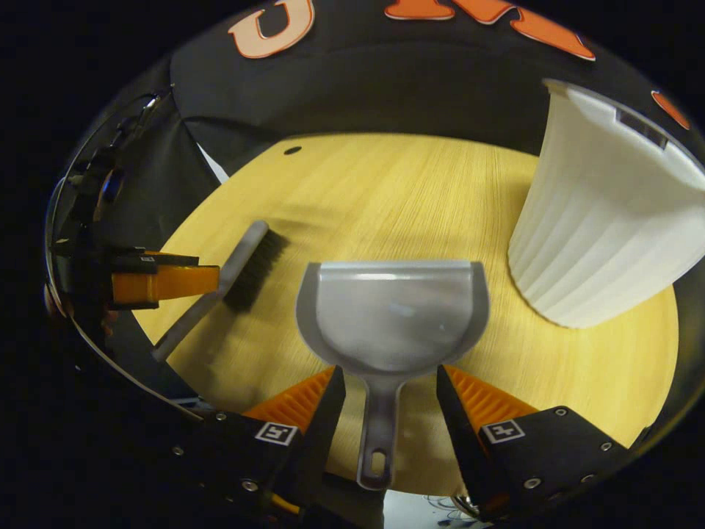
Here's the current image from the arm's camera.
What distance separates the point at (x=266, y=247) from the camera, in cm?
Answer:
32.5cm.
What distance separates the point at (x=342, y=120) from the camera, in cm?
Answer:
47.5cm.
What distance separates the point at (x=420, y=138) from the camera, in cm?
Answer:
43.6cm.
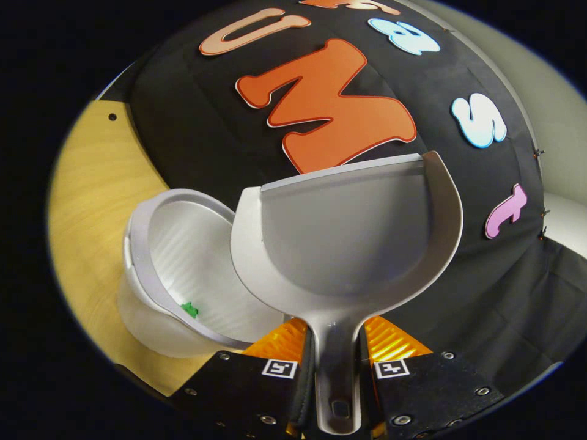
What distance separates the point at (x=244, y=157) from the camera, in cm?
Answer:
44.0cm.
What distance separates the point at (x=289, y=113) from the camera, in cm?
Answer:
38.3cm.
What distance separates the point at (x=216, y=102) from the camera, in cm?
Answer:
39.0cm.
